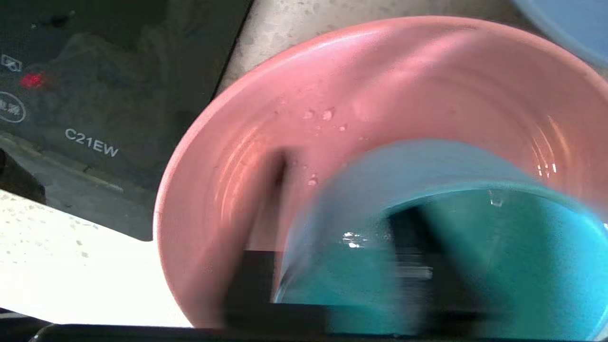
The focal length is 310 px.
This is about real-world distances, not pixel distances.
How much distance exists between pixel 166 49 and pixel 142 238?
105 millimetres

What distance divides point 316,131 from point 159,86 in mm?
75

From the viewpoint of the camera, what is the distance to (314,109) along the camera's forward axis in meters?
0.144

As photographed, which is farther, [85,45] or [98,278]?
[98,278]

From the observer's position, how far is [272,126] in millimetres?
148

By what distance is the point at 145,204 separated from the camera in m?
0.165

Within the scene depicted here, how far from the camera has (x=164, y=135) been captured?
5.87 inches

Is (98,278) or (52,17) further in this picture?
(98,278)

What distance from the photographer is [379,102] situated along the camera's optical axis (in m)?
0.143

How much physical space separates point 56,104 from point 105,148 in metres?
0.027

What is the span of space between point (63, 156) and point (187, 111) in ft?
0.224

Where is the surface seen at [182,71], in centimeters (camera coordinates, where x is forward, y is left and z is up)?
(13.8, 5.4, 4.6)

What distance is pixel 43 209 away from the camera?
6.64 inches

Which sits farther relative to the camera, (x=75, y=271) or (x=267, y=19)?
(x=75, y=271)

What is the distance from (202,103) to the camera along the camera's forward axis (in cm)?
14.2

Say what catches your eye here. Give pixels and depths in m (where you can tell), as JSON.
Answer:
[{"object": "salmon-pink plate", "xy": [380, 85], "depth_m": 0.137}, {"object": "teal bowl", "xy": [523, 266]}]

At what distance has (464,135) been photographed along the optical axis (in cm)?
14.8

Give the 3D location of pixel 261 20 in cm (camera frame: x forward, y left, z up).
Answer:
(13.1, 1.8, 6.6)
